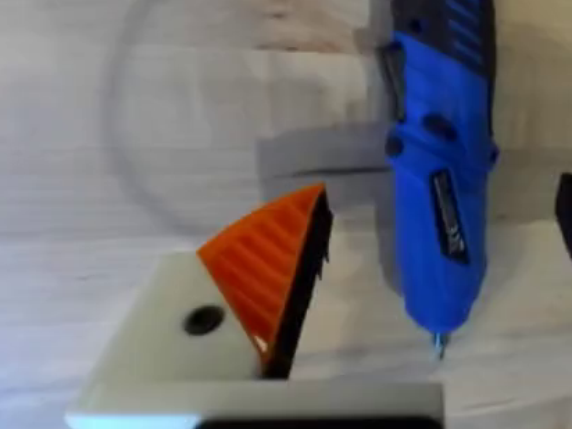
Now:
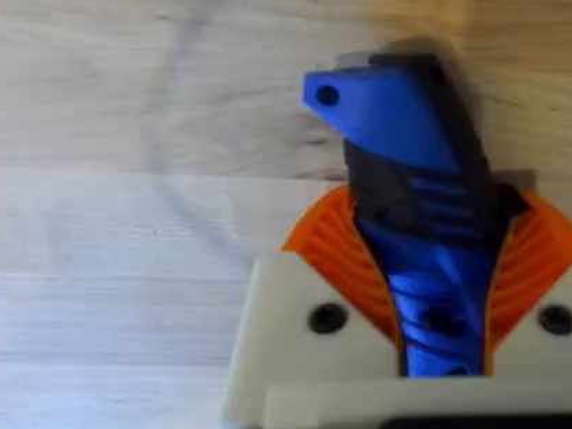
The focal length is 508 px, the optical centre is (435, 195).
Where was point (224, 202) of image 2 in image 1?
[194, 70]
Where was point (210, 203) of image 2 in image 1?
[181, 71]
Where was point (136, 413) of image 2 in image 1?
[106, 282]
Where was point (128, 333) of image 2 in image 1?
[99, 202]
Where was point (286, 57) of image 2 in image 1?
out of view
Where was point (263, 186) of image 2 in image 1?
[230, 56]
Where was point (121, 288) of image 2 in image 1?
[93, 155]
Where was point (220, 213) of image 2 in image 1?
[190, 80]
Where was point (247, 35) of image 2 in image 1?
out of view
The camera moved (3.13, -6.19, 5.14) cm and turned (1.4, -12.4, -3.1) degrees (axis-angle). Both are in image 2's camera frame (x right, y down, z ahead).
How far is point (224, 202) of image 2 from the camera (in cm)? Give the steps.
Same point in image 1: (194, 70)
Lens distortion: small
With the camera's turn undone = (194, 70) rotated by (-1.4, 12.4, 3.1) degrees = (325, 83)
Parallax in y = 83 - 202 = -119 px
Pixels from centre = 83 - 195 = -112 px
Depth = (focal length * move down - pixels from centre * move ahead) / parallax = (508 * (-6.19) - (-112) * 5.14) / (-119) = (-3144.52 - (-575.68)) / (-119) = -2568.84 / (-119) = 21.6 cm
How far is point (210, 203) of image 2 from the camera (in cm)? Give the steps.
Same point in image 1: (181, 71)
Lens distortion: small
With the camera's turn undone = (181, 71) rotated by (-1.4, 12.4, 3.1) degrees = (314, 83)
Parallax in y = 83 - 203 = -120 px
Pixels from centre = 83 - 195 = -112 px
Depth = (focal length * move down - pixels from centre * move ahead) / parallax = (508 * (-6.19) - (-112) * 5.14) / (-120) = (-3144.52 - (-575.68)) / (-120) = -2568.84 / (-120) = 21.4 cm
